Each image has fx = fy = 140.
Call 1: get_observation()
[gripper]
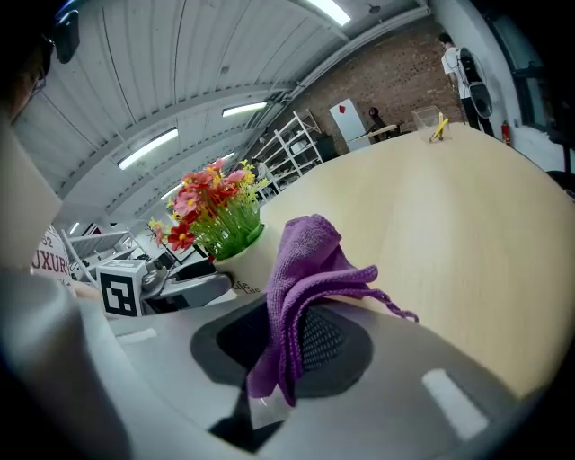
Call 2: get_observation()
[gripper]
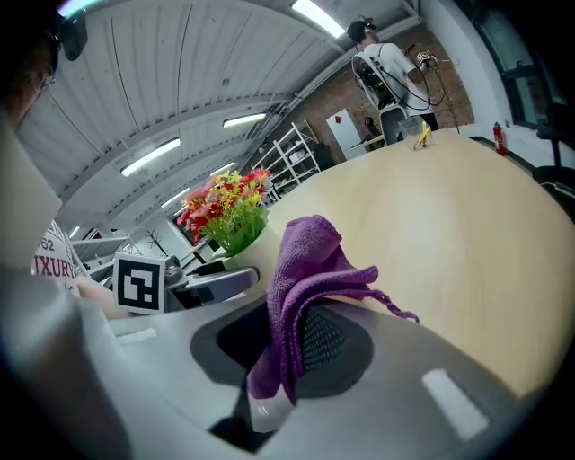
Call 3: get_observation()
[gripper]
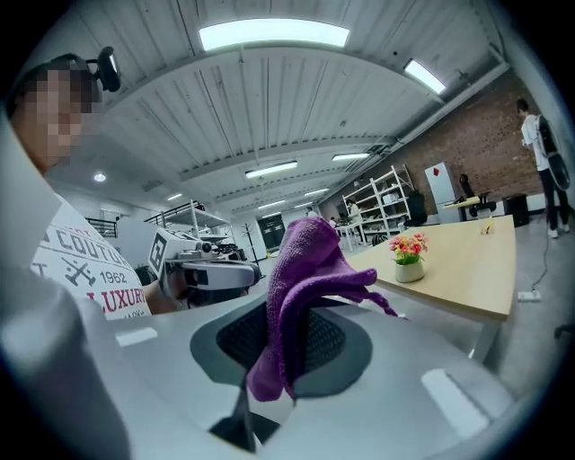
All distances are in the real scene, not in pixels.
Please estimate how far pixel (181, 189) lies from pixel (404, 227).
5.5m
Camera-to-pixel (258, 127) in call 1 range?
4.3m
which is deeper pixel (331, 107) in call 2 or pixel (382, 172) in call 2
Pixel (331, 107) in call 2
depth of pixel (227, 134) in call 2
3.5m
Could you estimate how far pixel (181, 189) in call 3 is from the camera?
2.6m
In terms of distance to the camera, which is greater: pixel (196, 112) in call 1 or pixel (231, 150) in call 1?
Pixel (231, 150) in call 1
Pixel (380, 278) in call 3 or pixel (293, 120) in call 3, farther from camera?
Pixel (293, 120) in call 3
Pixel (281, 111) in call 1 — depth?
3.7m
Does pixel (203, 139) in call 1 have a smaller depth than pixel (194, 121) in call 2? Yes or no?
No
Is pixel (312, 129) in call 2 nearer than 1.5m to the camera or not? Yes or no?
No
